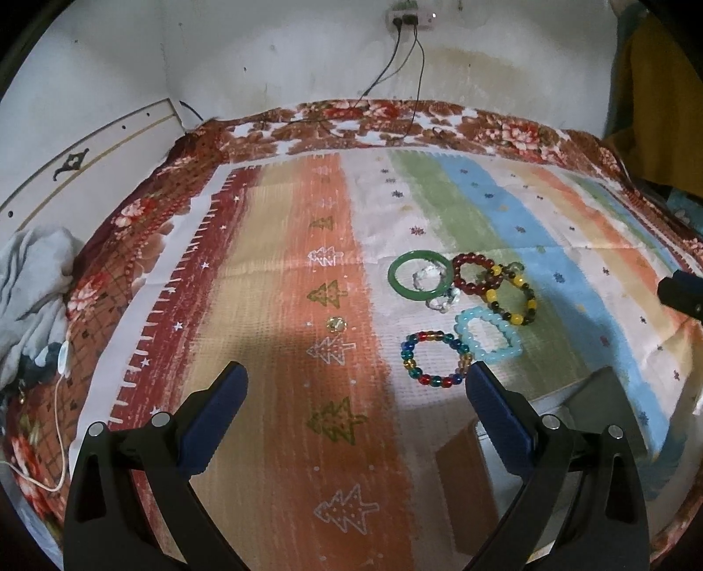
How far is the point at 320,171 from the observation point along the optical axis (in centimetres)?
52.4

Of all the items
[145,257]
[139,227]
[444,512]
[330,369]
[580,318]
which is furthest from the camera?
[139,227]

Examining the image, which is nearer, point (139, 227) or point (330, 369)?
point (330, 369)

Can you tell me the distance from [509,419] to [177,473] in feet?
0.31

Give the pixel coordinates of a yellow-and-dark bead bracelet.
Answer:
[512,297]

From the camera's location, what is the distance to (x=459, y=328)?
0.25 metres

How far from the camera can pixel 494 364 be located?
223mm

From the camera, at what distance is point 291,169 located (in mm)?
542

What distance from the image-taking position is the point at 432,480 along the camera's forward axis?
15.3 cm

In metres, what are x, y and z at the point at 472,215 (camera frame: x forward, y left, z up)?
(0.411, -0.197, 0.126)

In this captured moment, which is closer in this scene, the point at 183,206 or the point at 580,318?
the point at 580,318

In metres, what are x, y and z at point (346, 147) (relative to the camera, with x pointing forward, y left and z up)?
(0.634, 0.026, 0.372)

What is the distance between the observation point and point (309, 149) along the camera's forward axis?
634 mm

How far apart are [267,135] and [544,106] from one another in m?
1.20

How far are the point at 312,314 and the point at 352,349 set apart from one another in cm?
5.8

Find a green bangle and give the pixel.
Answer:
(420, 276)

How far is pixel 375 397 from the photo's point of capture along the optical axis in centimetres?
20.2

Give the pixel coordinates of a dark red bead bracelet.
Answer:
(478, 277)

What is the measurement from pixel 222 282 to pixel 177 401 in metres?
0.16

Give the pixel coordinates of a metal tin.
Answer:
[505, 463]

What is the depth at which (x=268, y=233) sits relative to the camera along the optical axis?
1.223 ft

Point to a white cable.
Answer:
(56,410)
